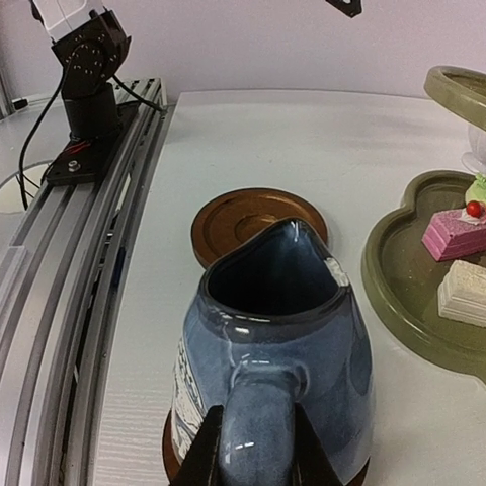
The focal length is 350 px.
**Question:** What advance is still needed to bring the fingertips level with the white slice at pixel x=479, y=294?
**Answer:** 10.1 cm

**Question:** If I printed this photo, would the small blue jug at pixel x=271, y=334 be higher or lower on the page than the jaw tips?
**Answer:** higher

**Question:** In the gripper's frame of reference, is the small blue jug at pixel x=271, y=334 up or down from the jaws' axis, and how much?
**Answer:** 2.5 cm up

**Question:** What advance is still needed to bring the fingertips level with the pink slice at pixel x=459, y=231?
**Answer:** 16.0 cm

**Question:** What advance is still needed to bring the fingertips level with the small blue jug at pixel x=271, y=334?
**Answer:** 1.2 cm

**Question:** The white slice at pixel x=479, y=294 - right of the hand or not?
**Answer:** yes

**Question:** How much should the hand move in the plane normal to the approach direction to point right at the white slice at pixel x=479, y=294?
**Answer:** 14.8 cm right / 3.0 cm down

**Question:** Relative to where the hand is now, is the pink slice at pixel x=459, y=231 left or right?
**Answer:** right

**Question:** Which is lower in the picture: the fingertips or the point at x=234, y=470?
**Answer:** the point at x=234, y=470

